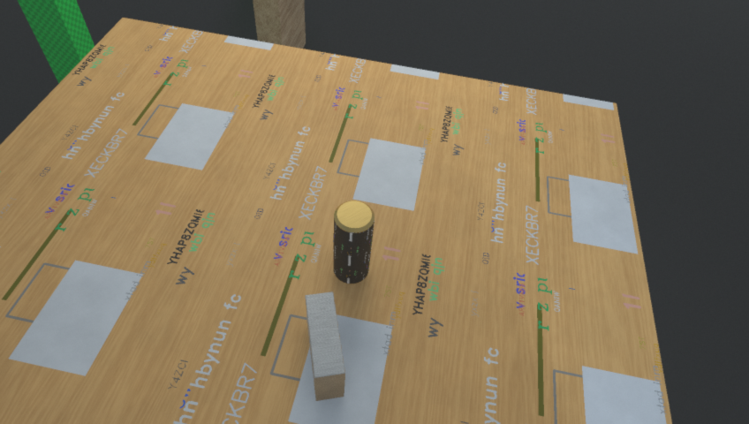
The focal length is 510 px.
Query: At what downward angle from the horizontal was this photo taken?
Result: approximately 51 degrees
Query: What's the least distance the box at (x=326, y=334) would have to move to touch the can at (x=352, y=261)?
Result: approximately 6 centimeters
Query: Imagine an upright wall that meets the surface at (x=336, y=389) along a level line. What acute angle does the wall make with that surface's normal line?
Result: approximately 90 degrees
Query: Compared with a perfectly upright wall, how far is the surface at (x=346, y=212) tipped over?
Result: approximately 90 degrees
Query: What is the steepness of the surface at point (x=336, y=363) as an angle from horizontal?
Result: approximately 0 degrees
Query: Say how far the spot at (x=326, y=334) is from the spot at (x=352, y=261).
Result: approximately 12 centimeters
